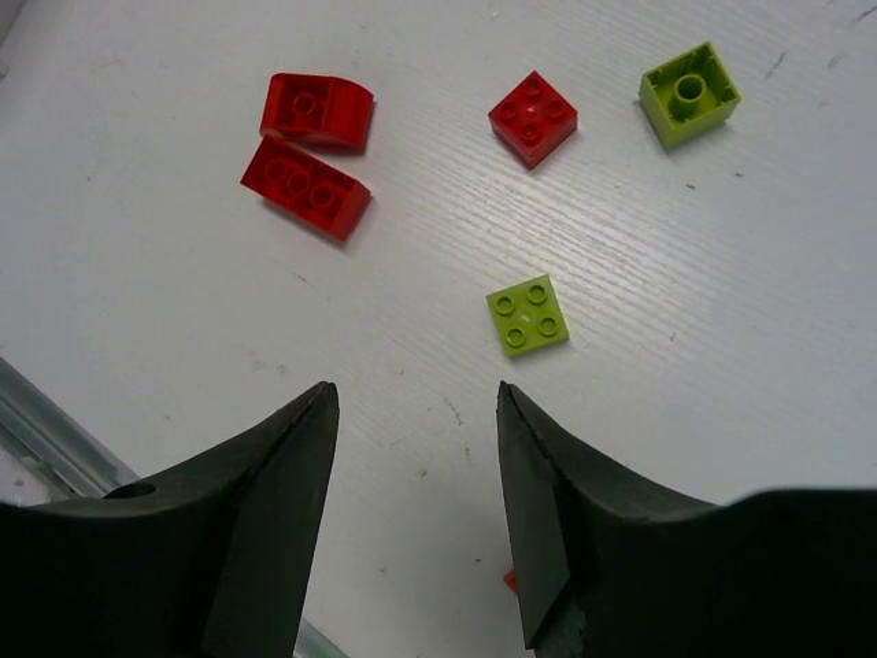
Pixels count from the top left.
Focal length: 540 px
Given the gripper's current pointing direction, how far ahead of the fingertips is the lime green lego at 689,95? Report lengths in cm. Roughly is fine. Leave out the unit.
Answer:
17
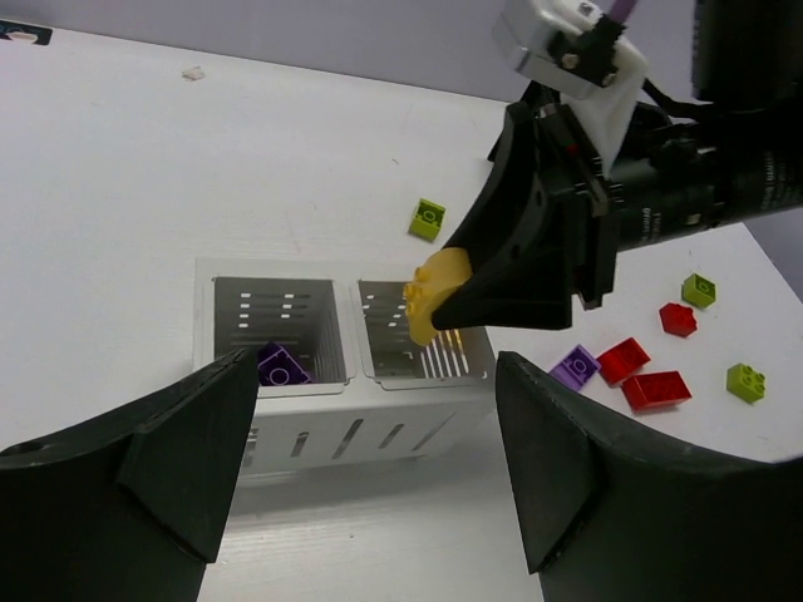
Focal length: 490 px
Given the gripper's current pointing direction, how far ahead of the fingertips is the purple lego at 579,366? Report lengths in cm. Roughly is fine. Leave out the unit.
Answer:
19
